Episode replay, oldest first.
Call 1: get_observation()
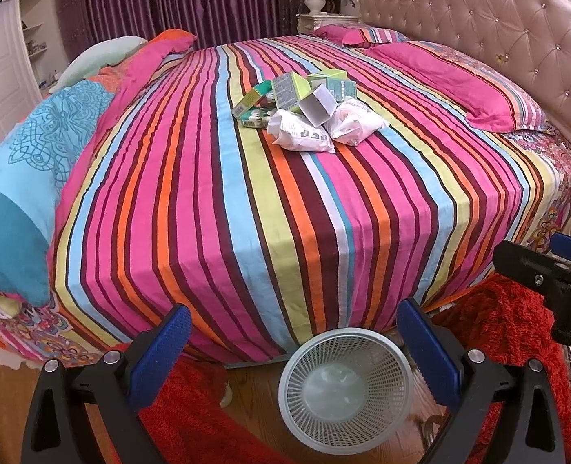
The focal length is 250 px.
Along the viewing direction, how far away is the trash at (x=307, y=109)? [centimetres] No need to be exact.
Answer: Approximately 33 centimetres
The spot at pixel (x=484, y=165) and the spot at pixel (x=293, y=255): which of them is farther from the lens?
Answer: The spot at pixel (x=484, y=165)
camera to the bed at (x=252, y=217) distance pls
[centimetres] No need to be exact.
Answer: Approximately 29 centimetres
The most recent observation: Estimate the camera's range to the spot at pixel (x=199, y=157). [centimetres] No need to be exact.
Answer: Approximately 37 centimetres
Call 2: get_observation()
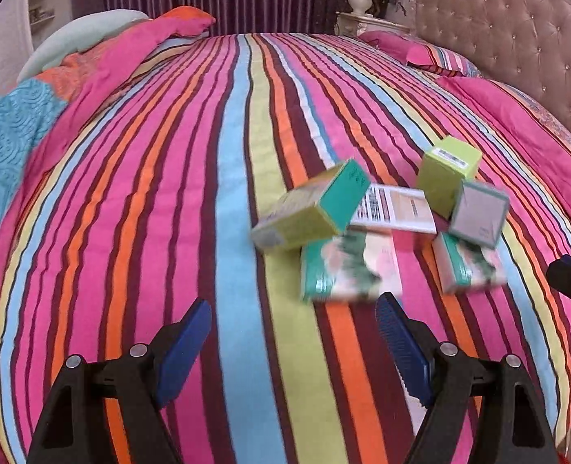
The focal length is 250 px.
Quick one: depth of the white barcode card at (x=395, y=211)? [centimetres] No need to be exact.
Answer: Approximately 19 centimetres
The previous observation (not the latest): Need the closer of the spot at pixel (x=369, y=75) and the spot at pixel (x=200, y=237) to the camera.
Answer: The spot at pixel (x=200, y=237)
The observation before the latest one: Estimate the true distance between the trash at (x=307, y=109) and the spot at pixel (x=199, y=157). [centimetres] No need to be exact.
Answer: Approximately 18 centimetres
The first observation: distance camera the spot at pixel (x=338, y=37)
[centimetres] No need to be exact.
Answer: Approximately 95 centimetres
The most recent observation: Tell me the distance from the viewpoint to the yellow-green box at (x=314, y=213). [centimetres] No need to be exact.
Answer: Approximately 13 centimetres
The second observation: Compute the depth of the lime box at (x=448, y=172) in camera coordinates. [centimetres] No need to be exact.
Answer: Approximately 19 centimetres
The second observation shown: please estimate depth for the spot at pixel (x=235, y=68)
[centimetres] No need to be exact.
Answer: Approximately 49 centimetres
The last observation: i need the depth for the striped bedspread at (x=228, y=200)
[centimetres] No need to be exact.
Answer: Approximately 23 centimetres
